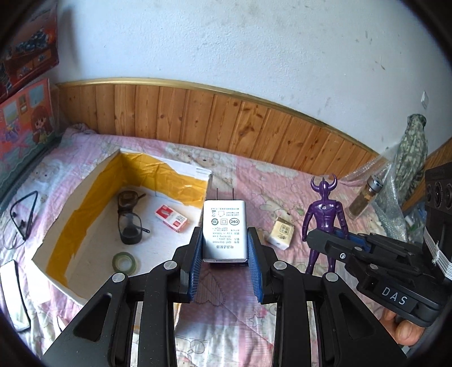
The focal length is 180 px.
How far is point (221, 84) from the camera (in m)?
0.487
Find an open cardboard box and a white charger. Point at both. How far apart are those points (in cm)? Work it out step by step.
Open cardboard box: at (82, 195), depth ~ 24.5 cm
White charger: at (225, 229), depth ~ 11.3 cm
Gap across the image ~ 26.2 cm
Depth gap = 24.5 - 11.3 = 13.2 cm
Straight-line distance = sqrt(gap across the image**2 + depth gap**2) = sqrt(26.2**2 + 13.2**2) = 29.3 cm
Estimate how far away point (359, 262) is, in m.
0.089
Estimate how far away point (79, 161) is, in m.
0.426
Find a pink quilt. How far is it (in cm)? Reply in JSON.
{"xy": [249, 316], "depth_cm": 25.5}
